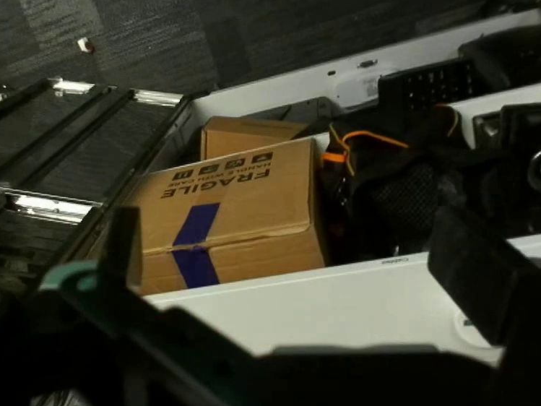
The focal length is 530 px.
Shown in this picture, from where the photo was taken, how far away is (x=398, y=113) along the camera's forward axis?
0.89 m

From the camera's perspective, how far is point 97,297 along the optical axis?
4.14 inches

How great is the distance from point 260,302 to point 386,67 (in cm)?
82.4

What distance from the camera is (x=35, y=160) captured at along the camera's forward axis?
0.91 m

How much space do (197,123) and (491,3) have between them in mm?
727

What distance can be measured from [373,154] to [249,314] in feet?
1.01

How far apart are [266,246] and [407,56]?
2.421ft

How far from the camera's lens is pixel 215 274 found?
71.1cm

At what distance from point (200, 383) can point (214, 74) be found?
1377 millimetres

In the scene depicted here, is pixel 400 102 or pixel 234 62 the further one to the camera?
pixel 234 62

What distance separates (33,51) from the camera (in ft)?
4.63

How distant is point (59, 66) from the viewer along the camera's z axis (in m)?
1.43

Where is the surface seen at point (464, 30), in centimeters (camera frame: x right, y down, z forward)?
(41.1, -37.1, 120.4)

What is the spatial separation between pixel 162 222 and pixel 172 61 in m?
0.74

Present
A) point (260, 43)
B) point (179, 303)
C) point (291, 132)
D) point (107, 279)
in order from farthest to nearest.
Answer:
point (260, 43) > point (291, 132) > point (179, 303) > point (107, 279)

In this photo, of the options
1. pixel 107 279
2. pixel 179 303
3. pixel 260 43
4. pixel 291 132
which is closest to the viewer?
pixel 107 279

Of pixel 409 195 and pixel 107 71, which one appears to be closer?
pixel 409 195

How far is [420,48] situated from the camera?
1224 millimetres

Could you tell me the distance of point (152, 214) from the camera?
32.14 inches

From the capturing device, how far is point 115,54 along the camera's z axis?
1396mm

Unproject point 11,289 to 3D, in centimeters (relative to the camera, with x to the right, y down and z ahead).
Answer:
(-31.3, 10.5, 60.9)

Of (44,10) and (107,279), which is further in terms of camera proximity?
(44,10)

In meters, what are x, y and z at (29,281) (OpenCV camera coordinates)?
(-0.298, 0.098, 0.626)
